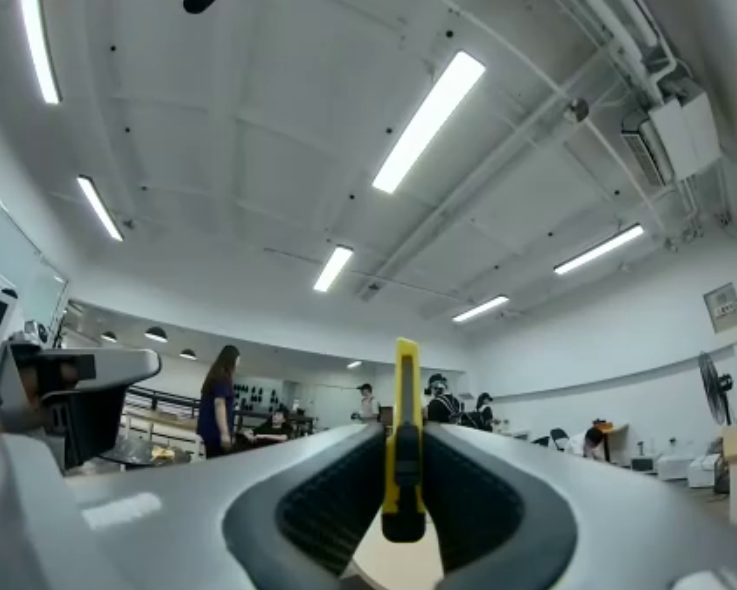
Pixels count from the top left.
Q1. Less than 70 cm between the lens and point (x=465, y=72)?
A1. no

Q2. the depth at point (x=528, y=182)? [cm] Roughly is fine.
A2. around 252 cm

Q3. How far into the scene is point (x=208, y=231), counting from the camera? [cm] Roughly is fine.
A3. around 414 cm

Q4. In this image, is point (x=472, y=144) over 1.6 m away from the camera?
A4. yes

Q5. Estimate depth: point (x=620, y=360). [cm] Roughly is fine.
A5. around 293 cm

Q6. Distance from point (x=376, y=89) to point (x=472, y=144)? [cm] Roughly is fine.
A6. around 109 cm

